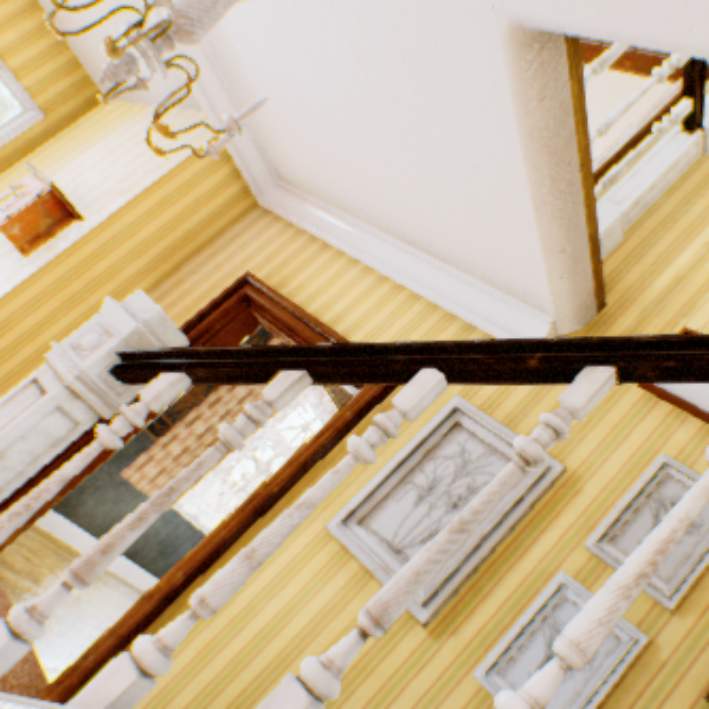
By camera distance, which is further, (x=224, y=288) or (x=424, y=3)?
(x=224, y=288)

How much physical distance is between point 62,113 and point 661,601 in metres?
5.92

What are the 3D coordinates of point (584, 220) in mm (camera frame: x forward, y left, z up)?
(3246, -1126, 649)

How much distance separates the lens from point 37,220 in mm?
4910

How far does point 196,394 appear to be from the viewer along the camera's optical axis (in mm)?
6112

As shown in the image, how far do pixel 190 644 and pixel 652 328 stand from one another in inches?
114

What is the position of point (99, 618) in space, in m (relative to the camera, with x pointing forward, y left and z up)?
(5.07, 1.84, -1.93)

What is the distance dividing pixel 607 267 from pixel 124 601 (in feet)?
15.7

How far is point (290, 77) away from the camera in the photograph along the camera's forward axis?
163 inches

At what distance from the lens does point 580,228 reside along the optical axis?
3.26 m

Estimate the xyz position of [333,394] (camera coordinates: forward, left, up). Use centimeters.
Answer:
(706, 19, -42)

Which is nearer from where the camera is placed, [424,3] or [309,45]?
[424,3]

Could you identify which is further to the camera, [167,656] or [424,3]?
[424,3]

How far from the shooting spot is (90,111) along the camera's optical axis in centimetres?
624

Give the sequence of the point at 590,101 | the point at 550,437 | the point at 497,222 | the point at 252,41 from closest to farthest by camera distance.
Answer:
the point at 550,437
the point at 497,222
the point at 252,41
the point at 590,101

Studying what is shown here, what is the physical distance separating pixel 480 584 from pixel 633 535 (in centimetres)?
72

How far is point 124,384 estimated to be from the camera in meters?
2.23

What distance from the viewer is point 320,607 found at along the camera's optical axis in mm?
3255

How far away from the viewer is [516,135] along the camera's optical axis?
9.41 feet

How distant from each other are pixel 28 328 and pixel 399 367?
157 inches

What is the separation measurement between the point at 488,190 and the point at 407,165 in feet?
2.04

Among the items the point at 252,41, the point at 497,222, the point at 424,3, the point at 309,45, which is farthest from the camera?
the point at 252,41

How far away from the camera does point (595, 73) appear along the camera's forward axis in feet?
10.6
